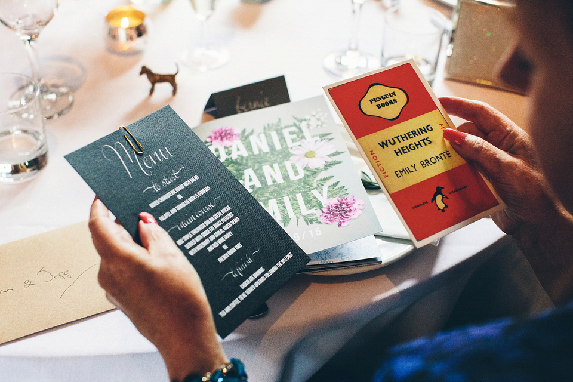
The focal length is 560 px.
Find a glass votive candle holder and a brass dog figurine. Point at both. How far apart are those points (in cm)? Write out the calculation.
Glass votive candle holder: pixel (126, 30), depth ~ 73.0 cm
Brass dog figurine: pixel (160, 78), depth ~ 68.4 cm
Offset across the image ~ 9.0 cm
Depth offset = 73.0 - 68.4 = 4.6 cm
Distance = sqrt(offset across the image**2 + depth offset**2) = sqrt(9.0**2 + 4.6**2) = 10.1 cm
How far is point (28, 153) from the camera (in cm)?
61.0
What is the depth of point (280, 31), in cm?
80.6
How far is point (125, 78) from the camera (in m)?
0.719
